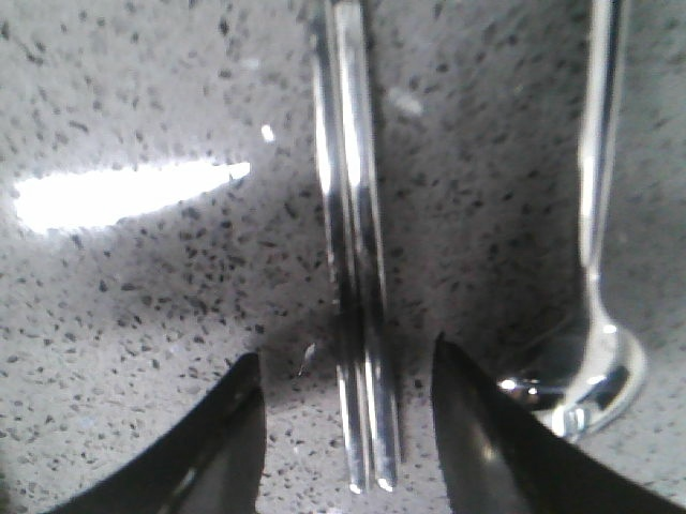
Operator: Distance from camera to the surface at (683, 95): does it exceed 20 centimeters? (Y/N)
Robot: N
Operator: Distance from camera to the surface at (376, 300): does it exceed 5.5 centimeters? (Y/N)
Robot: Y
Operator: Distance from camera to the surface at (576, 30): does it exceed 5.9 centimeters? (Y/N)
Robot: Y
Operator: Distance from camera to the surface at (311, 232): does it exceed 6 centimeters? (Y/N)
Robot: Y
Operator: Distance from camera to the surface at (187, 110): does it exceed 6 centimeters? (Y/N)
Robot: Y
